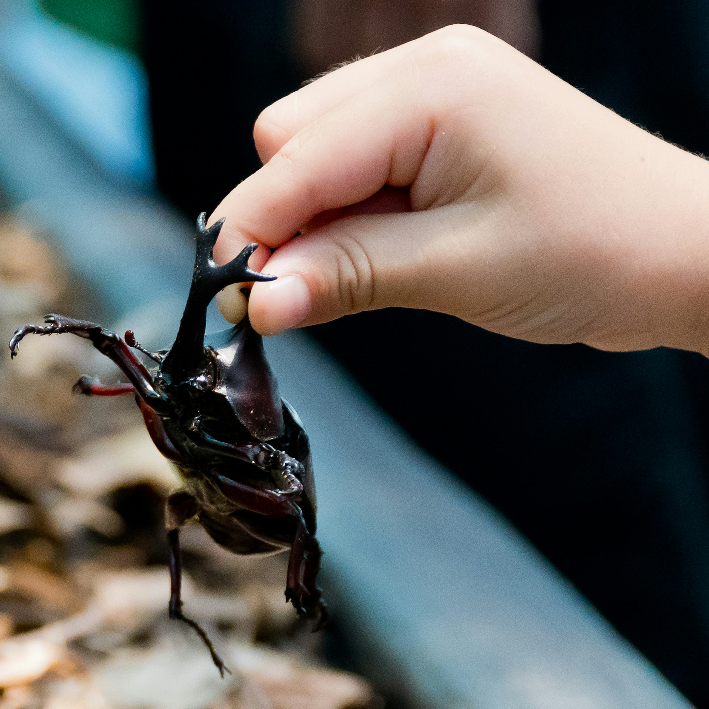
Roughly how long would you say the rhinoceros beetle at [220, 432] is? Round it.
3 inches
I need the width of the rhinoceros beetle at [220, 432]. Round it.
1 inch
